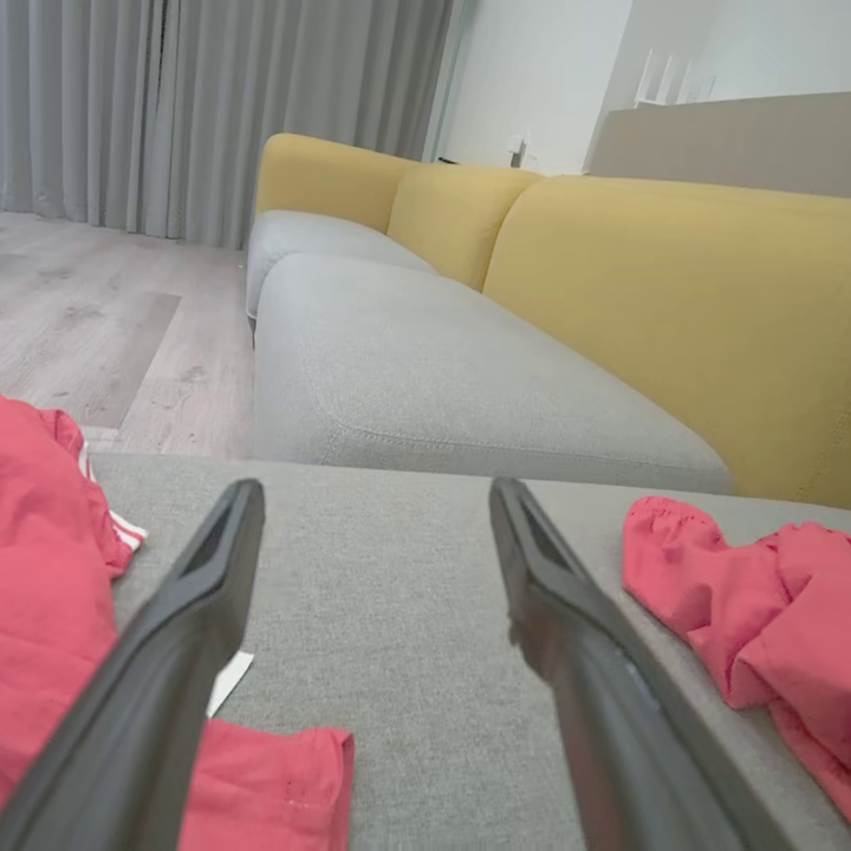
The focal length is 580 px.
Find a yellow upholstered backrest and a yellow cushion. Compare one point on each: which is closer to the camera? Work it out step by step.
Yellow upholstered backrest: at (831, 326), depth: about 66.7 cm
Yellow cushion: at (453, 199), depth: about 189.3 cm
Comparison: 66.7 < 189.3
Answer: yellow upholstered backrest
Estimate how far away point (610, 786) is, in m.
0.06
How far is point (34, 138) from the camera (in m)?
2.95
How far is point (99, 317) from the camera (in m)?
1.77
